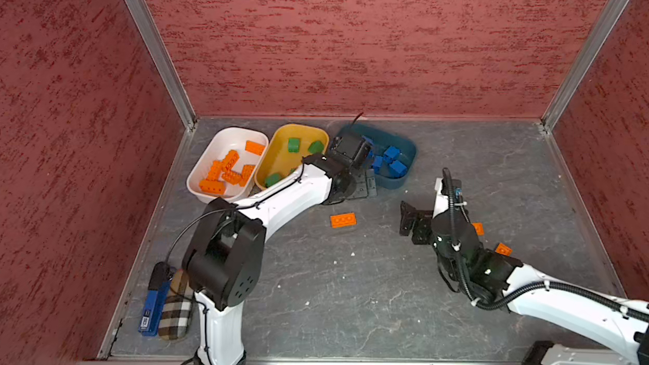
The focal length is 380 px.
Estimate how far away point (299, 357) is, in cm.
80.3
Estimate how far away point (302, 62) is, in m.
1.09
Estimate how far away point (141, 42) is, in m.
1.01
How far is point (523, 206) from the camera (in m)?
1.03
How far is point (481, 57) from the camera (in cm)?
108.1
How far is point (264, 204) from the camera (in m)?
0.55
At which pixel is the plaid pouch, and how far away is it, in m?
(176, 320), 0.803 m
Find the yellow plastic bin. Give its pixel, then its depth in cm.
(285, 146), 116.2 cm
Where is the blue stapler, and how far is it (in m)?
(154, 302), 0.827 m
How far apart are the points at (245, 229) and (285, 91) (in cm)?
74.8
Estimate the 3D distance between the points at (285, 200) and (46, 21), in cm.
56.7
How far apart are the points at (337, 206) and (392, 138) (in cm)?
25.6
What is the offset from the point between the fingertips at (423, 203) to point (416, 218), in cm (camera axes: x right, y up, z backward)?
-3.0, -1.9, 8.7
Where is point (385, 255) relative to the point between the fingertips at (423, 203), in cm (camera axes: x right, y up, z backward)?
-7.4, -14.3, -10.6
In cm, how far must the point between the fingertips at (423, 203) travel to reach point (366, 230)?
21.3
